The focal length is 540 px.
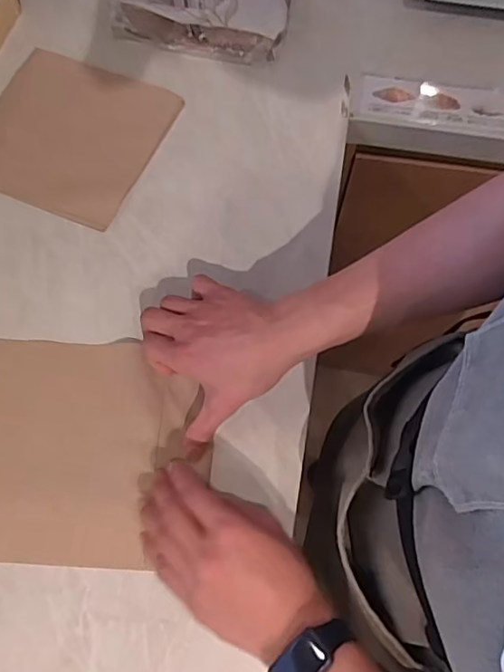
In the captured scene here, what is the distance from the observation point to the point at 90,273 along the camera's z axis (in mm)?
557

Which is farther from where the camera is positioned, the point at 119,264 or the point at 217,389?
the point at 119,264

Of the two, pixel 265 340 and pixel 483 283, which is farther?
pixel 265 340

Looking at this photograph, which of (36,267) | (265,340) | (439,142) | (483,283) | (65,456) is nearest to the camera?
(483,283)

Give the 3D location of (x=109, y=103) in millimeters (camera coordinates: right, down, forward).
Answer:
(-166, -270, 634)

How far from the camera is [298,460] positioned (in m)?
0.489

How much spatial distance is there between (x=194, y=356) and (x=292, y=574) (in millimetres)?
184

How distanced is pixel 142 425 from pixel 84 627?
0.169 metres

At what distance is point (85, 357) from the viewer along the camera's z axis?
0.520 m

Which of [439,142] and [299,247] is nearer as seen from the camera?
[299,247]

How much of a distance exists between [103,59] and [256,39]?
0.654ft

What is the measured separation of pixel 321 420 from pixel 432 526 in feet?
3.699

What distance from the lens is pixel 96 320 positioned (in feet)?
1.767

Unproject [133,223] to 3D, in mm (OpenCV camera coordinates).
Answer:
(-127, -120, 579)

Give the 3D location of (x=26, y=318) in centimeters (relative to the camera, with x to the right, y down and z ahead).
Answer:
(-22.6, -1.8, 54.1)

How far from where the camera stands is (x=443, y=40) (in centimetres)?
69.8

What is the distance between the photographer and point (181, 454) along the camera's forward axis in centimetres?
48.3

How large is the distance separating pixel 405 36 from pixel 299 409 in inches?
20.02

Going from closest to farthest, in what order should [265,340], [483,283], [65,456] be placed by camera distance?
[483,283] → [265,340] → [65,456]

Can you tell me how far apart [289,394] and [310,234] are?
0.189 m

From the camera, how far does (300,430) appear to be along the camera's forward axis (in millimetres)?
494

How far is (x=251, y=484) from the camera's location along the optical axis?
0.485 metres

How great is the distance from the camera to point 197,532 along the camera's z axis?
1.255 ft
